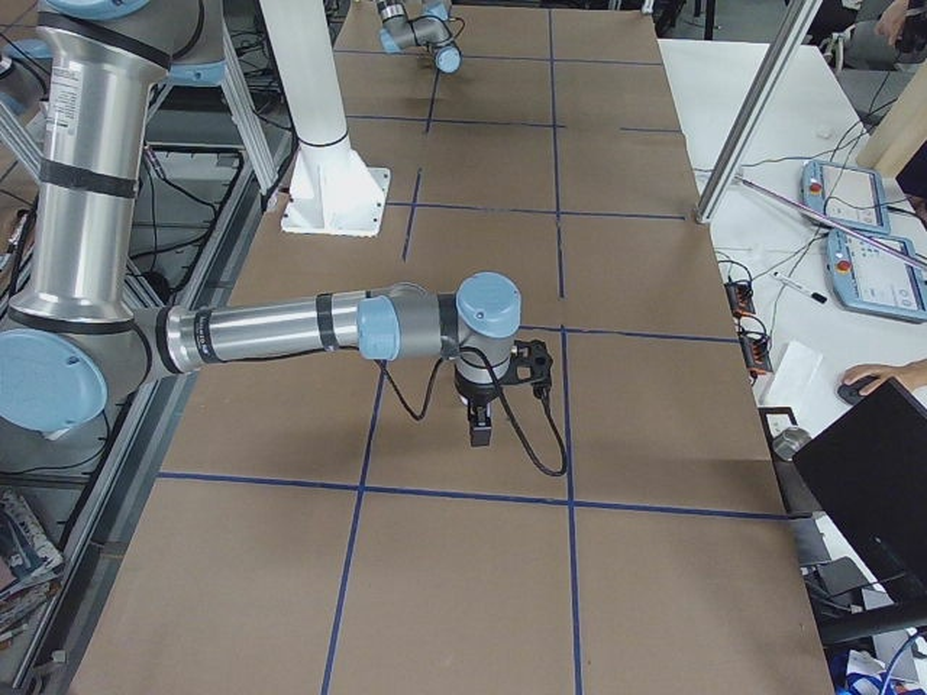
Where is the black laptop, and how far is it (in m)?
(865, 472), 0.839 m
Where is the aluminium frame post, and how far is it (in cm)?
(790, 34), 102.9 cm
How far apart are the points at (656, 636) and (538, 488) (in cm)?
30.5
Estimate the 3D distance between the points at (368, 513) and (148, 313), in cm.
51.8
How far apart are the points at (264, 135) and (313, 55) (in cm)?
30.9
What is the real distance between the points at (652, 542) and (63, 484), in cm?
186.4
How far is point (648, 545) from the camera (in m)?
0.963
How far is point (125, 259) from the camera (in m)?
0.605
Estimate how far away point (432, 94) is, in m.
1.804
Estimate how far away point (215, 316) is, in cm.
72.8
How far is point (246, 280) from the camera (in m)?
1.320
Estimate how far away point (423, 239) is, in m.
1.405
